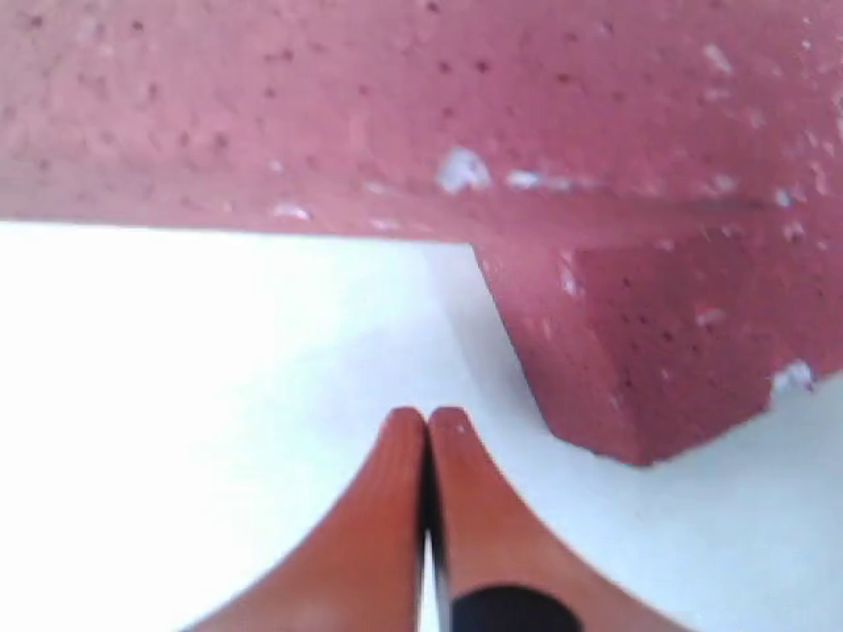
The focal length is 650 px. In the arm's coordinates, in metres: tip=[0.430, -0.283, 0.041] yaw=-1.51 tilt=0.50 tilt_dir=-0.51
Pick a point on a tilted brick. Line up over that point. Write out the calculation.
Tilted brick: at (422, 107)
Going straight down, the gripper lands at: (370, 419)
Gap right in the image ≈ -0.015 m (as if seen from straight overhead; perspective puts the point's pixel right of the landing spot)
Gap up in the image ≈ 0.050 m
Image right, in the arm's axes = (cos(yaw), sin(yaw)) = (cos(-1.51), sin(-1.51)) = (0.061, -0.998)
Image up, in the arm's axes = (-sin(yaw), cos(yaw)) = (0.998, 0.061)
Move = gap right × image right + gap up × image up = -0.015 × (0.061, -0.998) + 0.050 × (0.998, 0.061) = (0.049, 0.018) m
Goal = tip + move = (0.430, -0.283) + (0.049, 0.018) = (0.479, -0.265) m
Distance to move = √(0.049² + 0.018²) = 0.052 m
Already lined up (within 0.02 m)? 0.052 ≥ 0.02, so no
